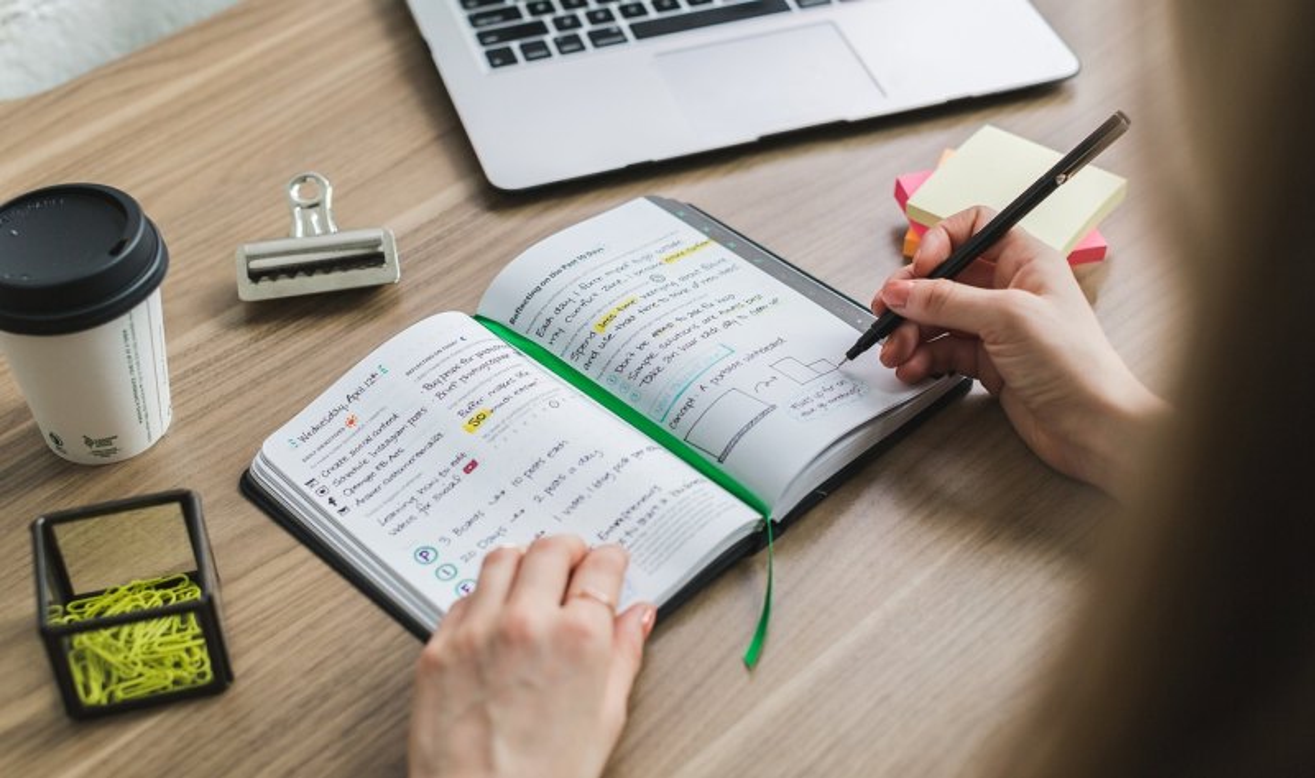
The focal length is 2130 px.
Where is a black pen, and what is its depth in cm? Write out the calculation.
Pixel: (1003, 219)
Endpoints: (845, 357), (1125, 117)
Apparent span = sqrt((1125 - 845)**2 + (357 - 117)**2) = 369 px
True span ~ 14.2 cm
Depth = focal length * true span / apparent span = 2130 * 14.2 / 369 = 82.0 cm
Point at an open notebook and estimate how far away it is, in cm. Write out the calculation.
Pixel: (589, 415)
Endpoints: (253, 499), (964, 380)
Apparent span = sqrt((964 - 253)**2 + (499 - 380)**2) = 721 px
True span ~ 26.5 cm
Depth = focal length * true span / apparent span = 2130 * 26.5 / 721 = 78.3 cm
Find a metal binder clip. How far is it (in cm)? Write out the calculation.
Pixel: (316, 250)
Endpoints: (237, 262), (395, 240)
Apparent span = sqrt((395 - 237)**2 + (262 - 240)**2) = 160 px
True span ~ 6.3 cm
Depth = focal length * true span / apparent span = 2130 * 6.3 / 160 = 83.9 cm
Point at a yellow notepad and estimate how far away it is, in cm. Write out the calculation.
Pixel: (1008, 178)
Endpoints: (929, 178), (1121, 201)
Apparent span = sqrt((1121 - 929)**2 + (201 - 178)**2) = 193 px
True span ~ 7.9 cm
Depth = focal length * true span / apparent span = 2130 * 7.9 / 193 = 87.2 cm
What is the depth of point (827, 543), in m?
0.766
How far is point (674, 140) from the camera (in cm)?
91.6
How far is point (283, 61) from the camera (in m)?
0.964
